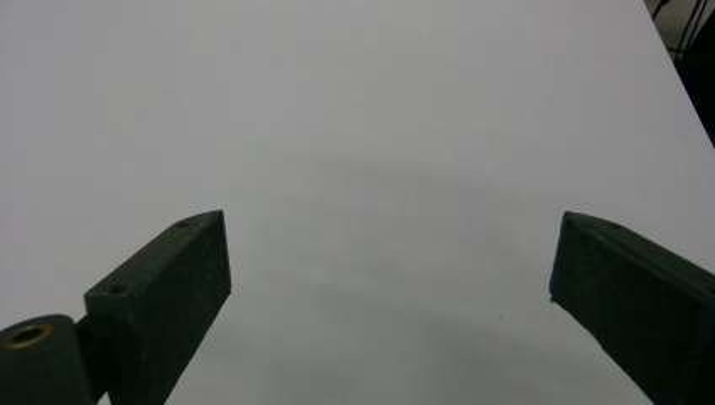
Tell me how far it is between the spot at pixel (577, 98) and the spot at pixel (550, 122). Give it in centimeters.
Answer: about 3.4 cm
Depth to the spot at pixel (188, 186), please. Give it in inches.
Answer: about 6.5 in
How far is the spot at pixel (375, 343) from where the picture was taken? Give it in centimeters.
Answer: about 12.7 cm
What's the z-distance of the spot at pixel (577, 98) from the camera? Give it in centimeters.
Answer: about 22.0 cm
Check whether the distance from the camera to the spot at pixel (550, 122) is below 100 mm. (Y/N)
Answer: N
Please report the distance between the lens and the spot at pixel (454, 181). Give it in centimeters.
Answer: about 17.5 cm
